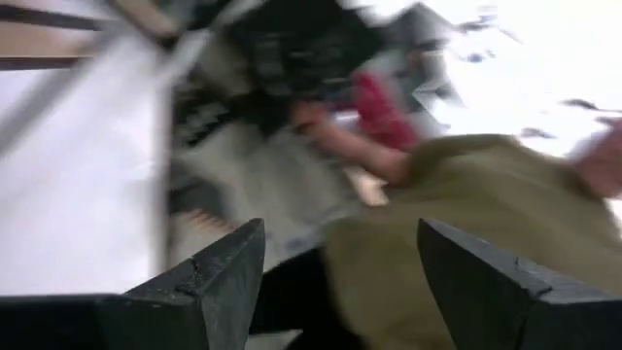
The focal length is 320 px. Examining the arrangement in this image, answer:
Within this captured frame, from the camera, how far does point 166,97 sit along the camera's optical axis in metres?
0.603

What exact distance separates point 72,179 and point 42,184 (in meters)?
0.032

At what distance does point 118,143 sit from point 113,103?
0.078m

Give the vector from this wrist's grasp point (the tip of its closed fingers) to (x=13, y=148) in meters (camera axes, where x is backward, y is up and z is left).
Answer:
(-0.201, 0.049, 0.309)

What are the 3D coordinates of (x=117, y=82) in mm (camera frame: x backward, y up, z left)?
(-505, 155, 318)

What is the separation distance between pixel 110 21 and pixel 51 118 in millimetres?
316

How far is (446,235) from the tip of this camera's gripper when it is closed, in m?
0.035

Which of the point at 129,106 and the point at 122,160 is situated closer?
the point at 122,160

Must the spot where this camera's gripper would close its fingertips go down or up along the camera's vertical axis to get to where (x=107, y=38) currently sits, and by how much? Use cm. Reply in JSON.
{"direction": "up", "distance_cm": 26.5}

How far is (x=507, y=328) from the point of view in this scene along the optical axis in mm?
65

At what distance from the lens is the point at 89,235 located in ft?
1.070

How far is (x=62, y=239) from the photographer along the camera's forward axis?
0.301 metres

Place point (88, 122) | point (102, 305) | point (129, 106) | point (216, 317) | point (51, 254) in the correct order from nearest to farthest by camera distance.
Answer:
point (102, 305) → point (216, 317) → point (51, 254) → point (88, 122) → point (129, 106)

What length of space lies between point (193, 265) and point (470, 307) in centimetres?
6.7

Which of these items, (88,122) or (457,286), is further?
(88,122)

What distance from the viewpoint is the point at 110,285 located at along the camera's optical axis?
0.316 m

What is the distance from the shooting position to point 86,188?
35.4cm

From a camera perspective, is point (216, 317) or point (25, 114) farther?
point (25, 114)

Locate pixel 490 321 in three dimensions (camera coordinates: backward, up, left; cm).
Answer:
(-7.0, -3.2, -4.0)

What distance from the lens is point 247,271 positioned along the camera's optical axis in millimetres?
84

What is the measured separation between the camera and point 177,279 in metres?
0.064

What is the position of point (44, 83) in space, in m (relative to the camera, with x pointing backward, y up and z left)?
(-0.385, 0.117, 0.333)

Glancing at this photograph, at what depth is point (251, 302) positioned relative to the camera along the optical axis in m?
0.089

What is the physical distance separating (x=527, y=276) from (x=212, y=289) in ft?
0.213

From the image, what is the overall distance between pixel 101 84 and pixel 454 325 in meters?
0.559

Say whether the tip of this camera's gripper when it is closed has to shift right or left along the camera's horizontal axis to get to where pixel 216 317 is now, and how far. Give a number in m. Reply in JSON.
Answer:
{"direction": "left", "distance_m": 0.031}

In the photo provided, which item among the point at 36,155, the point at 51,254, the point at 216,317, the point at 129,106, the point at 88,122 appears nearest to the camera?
the point at 216,317
